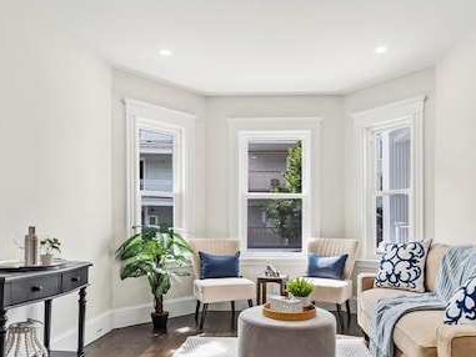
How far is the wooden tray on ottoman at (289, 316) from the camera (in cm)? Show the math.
Edge pixels: (262, 311), (315, 314)
Real span: about 35.3 cm
Apparent span = sqrt((315 - 262)^2 + (314 - 311)^2) = 53 px
Focal length: about 400 px
Depth = focal length * real span / apparent span = 400 * 35.3 / 53 = 266.4 cm
